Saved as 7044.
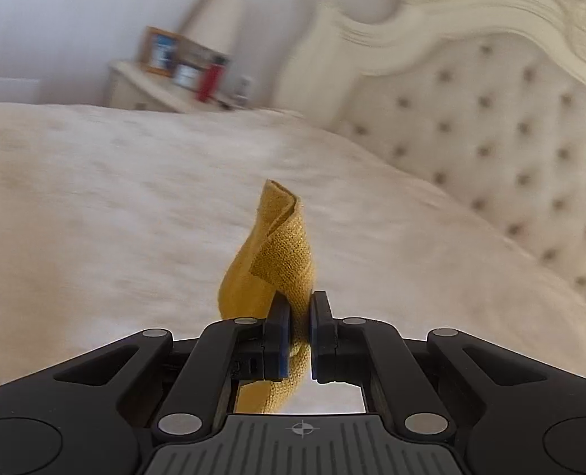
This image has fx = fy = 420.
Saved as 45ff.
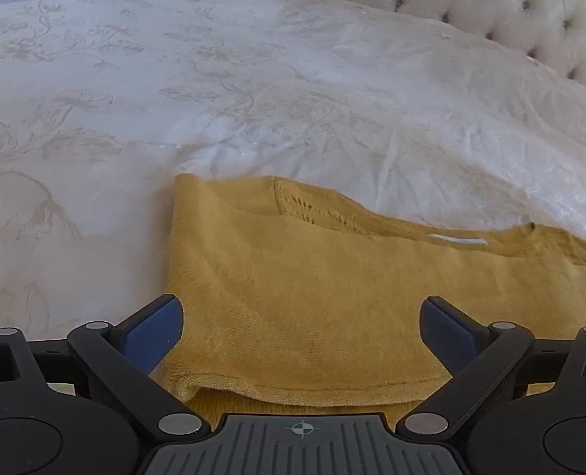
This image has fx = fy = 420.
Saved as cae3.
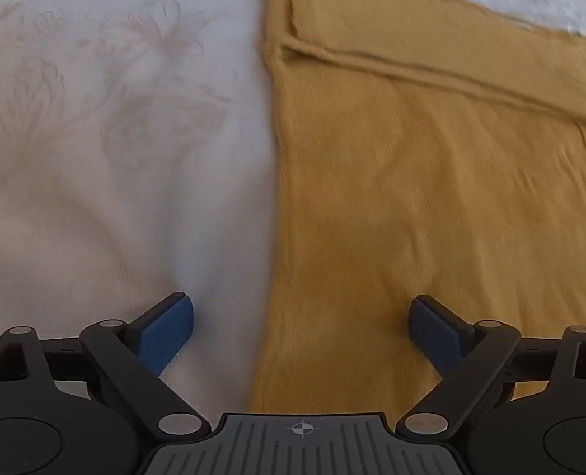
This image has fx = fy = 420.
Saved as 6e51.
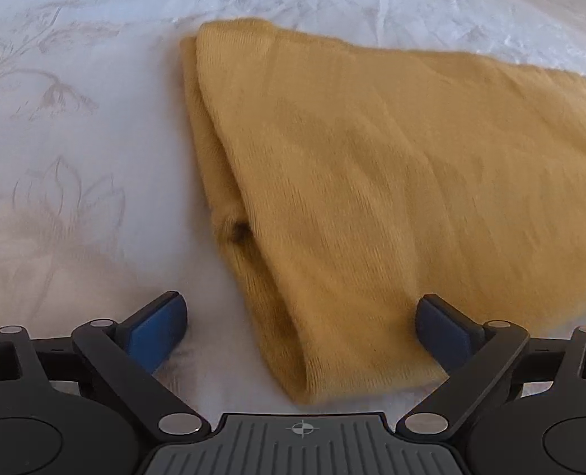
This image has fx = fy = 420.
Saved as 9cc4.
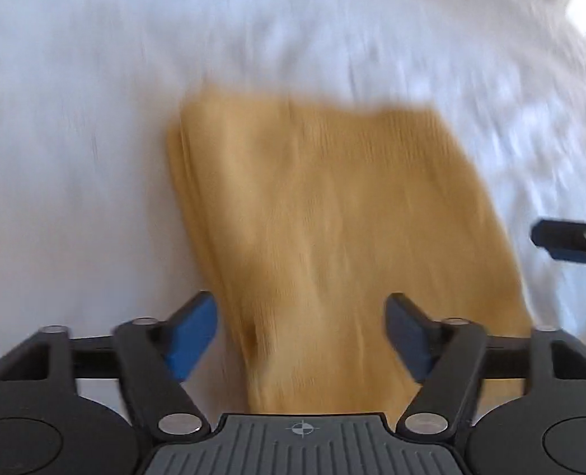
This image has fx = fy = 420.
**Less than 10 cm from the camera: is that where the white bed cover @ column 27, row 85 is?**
no

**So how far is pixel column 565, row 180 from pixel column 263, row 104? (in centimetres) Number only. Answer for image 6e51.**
18

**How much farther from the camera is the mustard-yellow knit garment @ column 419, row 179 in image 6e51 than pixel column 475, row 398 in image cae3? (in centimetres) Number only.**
11

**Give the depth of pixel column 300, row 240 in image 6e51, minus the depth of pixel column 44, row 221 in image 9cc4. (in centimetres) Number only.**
-3

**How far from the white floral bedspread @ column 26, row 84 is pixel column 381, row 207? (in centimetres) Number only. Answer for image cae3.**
17

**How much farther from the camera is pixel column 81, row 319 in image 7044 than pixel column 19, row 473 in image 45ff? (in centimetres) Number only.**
33

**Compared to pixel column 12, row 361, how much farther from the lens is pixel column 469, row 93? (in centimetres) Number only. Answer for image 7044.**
87

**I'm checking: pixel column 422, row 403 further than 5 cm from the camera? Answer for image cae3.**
yes

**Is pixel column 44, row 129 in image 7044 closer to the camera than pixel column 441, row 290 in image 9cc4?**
no

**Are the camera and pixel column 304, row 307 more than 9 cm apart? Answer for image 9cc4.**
yes

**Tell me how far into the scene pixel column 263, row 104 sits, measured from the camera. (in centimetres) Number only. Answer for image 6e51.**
20

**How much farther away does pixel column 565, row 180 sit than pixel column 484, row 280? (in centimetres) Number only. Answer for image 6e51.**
5

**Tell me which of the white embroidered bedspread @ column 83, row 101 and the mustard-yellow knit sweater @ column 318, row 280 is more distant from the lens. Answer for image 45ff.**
white embroidered bedspread

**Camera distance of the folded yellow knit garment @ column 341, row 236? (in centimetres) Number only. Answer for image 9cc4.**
21

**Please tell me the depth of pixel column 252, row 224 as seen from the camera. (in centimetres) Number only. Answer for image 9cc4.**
19

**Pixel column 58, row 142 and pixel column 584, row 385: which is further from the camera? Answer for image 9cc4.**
pixel column 58, row 142

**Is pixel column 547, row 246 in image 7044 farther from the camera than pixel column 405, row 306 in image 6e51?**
yes

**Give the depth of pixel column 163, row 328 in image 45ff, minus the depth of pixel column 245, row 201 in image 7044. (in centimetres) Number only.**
-65

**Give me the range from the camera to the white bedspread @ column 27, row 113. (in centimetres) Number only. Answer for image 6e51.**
18

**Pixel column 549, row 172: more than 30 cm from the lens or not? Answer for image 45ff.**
yes

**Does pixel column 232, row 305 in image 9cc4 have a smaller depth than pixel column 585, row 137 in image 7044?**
yes

